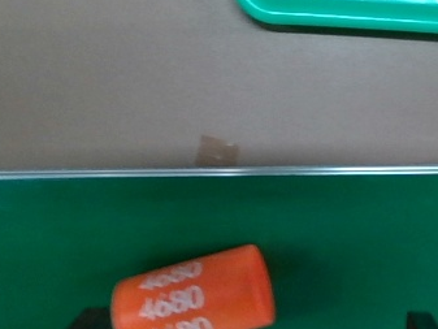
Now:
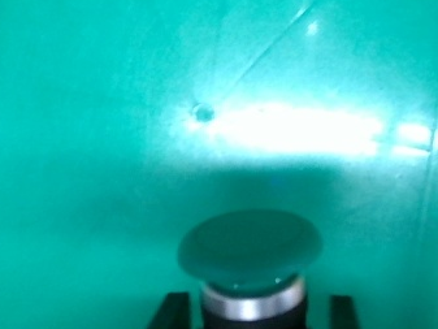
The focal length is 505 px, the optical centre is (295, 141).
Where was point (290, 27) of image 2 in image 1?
out of view
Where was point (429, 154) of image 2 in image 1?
out of view
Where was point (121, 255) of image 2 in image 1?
out of view
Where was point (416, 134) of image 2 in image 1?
out of view
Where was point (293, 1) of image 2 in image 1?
out of view
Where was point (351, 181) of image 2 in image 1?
out of view
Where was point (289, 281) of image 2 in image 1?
moved
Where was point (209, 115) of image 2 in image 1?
out of view
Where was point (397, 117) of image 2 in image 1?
out of view
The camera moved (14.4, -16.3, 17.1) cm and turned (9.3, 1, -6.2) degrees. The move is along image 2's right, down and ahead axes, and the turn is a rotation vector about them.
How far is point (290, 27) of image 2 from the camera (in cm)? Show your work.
Same point in image 1: out of view, so can't triangulate
Depth: about 20.3 cm
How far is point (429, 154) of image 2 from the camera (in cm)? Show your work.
Same point in image 1: out of view, so can't triangulate
Depth: about 20.1 cm
